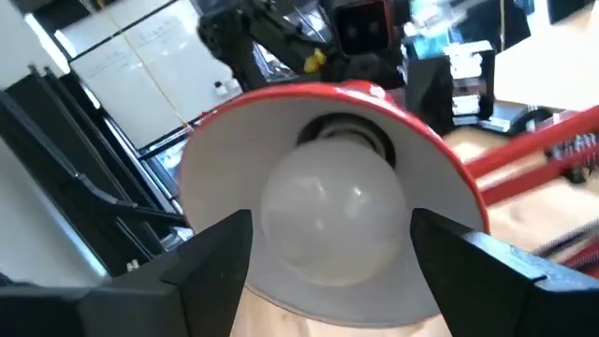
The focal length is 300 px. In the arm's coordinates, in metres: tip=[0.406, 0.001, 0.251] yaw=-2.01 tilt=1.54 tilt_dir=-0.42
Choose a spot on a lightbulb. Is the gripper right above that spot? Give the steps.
Lightbulb: pixel (329, 217)
Going straight down, the gripper lands at: (332, 220)
Offset right in the picture ≈ 0.000 m
Offset up in the picture ≈ -0.002 m
Picture right, in the arm's axes = (cos(yaw), sin(yaw)) = (cos(-2.01), sin(-2.01)) = (-0.425, -0.905)
Picture up, in the arm's axes = (-sin(yaw), cos(yaw)) = (0.905, -0.425)
Move = offset right × picture right + offset up × picture up = 0.000 × (-0.425, -0.905) + (-0.002) × (0.905, -0.425) = (-0.002, 0.001) m
New position = tip + move = (0.406, 0.001) + (-0.002, 0.001) = (0.404, 0.002) m
Distance to move = √((-0.002)² + 0.001²) = 0.002 m
Lined up (within 0.02 m)? 0.002 < 0.02, so yes
